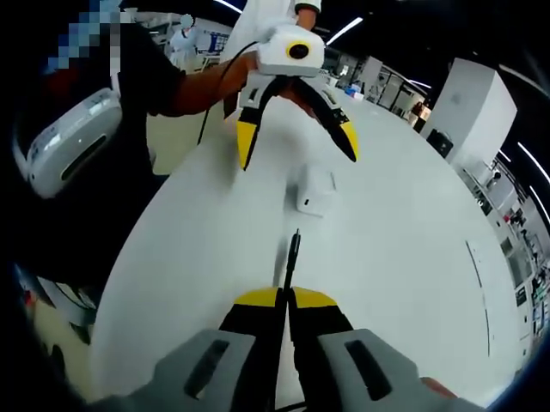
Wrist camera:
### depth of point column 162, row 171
Maybe 117 centimetres.

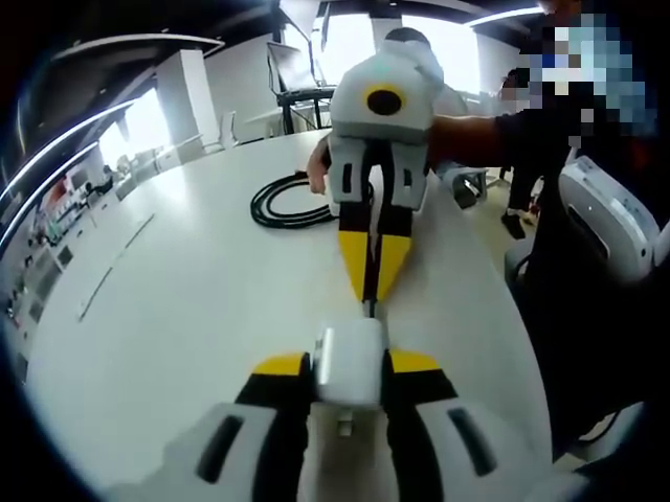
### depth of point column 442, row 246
Maybe 20 centimetres.

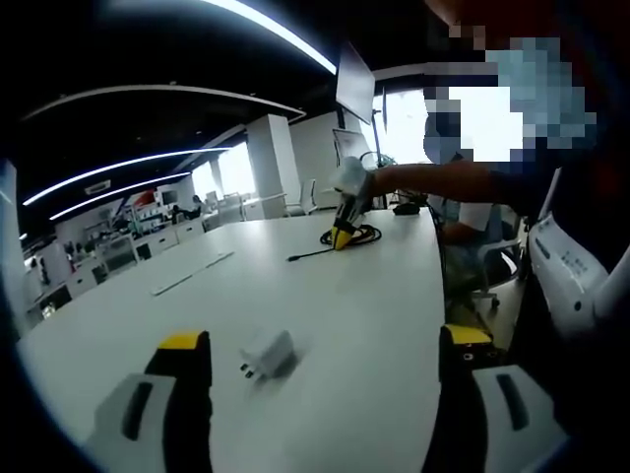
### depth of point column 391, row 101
Maybe 378 centimetres.

